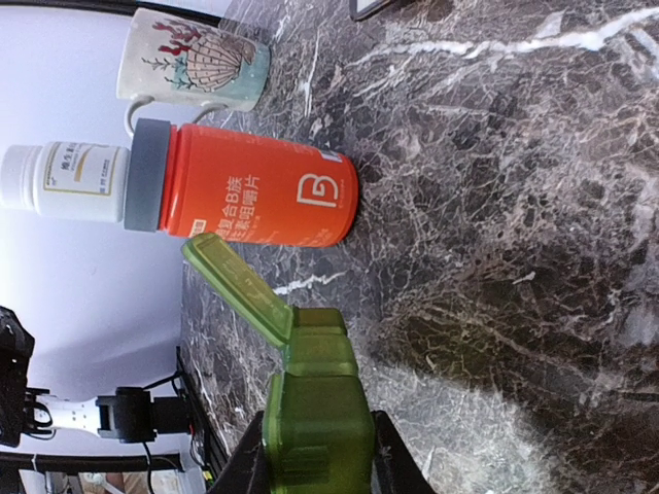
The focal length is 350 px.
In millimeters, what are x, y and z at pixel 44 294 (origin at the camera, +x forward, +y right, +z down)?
(546, -542, 93)

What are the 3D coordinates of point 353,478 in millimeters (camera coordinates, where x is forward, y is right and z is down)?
(69, 8, 53)

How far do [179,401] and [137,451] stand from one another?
0.34 m

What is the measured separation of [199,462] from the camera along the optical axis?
463 mm

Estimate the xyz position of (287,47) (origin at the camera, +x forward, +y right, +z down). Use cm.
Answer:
(27.3, -2.8, -17.4)

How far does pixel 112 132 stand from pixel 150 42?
0.45m

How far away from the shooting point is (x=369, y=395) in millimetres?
154

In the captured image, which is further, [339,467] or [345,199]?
[345,199]

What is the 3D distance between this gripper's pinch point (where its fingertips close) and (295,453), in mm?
28

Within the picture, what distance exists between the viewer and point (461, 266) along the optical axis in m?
0.12

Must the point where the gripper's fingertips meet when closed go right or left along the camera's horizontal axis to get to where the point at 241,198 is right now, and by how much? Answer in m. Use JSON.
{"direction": "left", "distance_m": 0.033}

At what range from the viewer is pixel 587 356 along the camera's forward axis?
74 millimetres

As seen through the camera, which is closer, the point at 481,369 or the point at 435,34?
the point at 481,369

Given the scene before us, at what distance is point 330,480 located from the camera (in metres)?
0.07

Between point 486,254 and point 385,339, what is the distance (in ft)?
0.20

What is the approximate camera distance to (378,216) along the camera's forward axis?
16.0cm

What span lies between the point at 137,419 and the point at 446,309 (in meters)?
0.49

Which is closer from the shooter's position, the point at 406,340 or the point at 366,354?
the point at 406,340

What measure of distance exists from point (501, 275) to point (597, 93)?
0.07 meters

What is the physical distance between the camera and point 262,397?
0.876 ft

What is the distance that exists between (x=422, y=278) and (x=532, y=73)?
86mm

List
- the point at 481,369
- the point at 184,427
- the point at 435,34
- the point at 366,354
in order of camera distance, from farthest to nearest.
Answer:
the point at 184,427, the point at 366,354, the point at 435,34, the point at 481,369

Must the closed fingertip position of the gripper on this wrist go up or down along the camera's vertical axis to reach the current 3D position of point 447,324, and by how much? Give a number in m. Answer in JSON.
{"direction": "up", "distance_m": 0.024}

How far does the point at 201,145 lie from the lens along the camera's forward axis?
0.13 metres

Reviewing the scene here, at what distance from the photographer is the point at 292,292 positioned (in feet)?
0.75

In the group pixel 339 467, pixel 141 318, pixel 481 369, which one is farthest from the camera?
pixel 141 318

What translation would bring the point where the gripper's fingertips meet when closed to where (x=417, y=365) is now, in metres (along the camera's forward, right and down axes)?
(0.038, 0.038, -0.005)
